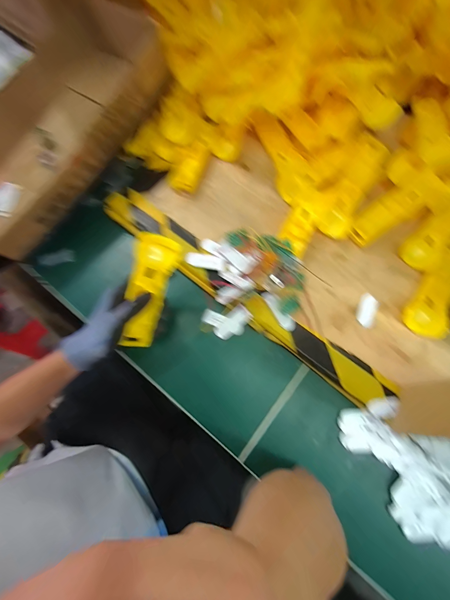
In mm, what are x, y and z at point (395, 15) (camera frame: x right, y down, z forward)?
(332, -557, 509)

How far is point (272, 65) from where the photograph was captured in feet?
1.455

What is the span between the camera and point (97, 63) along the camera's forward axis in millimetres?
496

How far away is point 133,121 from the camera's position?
424 mm

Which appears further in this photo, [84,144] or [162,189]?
[162,189]

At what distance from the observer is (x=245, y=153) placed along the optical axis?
47.2 cm

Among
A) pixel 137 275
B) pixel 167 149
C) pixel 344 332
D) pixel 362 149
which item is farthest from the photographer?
pixel 167 149

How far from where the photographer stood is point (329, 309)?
0.389 m

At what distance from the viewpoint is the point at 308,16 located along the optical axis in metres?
0.407

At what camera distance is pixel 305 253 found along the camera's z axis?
1.311 feet

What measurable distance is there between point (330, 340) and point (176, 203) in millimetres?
336

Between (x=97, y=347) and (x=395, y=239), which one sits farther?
(x=395, y=239)

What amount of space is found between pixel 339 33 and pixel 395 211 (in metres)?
0.294

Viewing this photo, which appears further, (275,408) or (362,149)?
(362,149)

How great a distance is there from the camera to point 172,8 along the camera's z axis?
653 mm

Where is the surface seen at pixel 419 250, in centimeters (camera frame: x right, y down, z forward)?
(30.2, -7.8, 40.4)

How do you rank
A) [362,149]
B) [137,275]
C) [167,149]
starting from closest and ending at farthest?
[137,275]
[362,149]
[167,149]

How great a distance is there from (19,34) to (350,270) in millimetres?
842

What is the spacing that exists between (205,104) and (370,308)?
45.2 centimetres

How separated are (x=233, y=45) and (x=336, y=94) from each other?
0.211 m

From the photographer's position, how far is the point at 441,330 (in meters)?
0.360

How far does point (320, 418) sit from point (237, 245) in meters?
0.278

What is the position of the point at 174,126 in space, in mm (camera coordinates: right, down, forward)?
(-88, -304, 457)
